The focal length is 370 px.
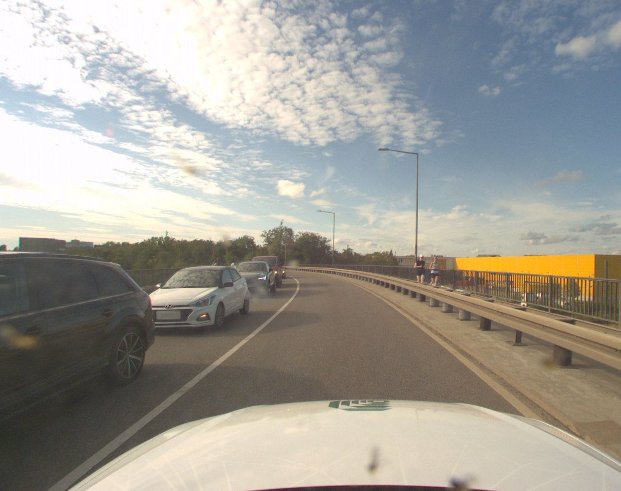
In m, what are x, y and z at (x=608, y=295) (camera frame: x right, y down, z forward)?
(6.33, 1.04, 7.23)

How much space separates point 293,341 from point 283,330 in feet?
4.40

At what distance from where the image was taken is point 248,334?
8.16 m

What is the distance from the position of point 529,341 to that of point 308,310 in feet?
22.9

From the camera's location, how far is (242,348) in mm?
6888

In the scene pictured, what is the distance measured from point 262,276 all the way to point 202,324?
8.37 m

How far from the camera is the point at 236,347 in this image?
22.8ft

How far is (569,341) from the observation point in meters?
3.89

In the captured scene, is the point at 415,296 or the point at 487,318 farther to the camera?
the point at 415,296

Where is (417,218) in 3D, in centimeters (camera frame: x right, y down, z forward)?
(712, -177, 2411)

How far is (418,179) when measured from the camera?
79.5 ft

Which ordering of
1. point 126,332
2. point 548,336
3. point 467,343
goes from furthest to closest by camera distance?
point 467,343 → point 126,332 → point 548,336

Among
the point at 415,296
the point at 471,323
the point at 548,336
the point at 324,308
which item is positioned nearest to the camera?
the point at 548,336

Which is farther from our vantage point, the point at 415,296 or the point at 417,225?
the point at 417,225

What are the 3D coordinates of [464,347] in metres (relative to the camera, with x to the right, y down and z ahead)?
(2.57, 1.67, 5.93)

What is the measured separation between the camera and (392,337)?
7.29m

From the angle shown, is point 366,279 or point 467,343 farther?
point 366,279

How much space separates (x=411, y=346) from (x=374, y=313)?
4.33 meters

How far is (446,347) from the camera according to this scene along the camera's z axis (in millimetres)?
6270

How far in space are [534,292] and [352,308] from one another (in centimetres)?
546

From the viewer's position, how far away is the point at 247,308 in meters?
11.7

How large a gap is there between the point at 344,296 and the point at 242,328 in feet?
25.0

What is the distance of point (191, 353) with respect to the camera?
6.64 metres
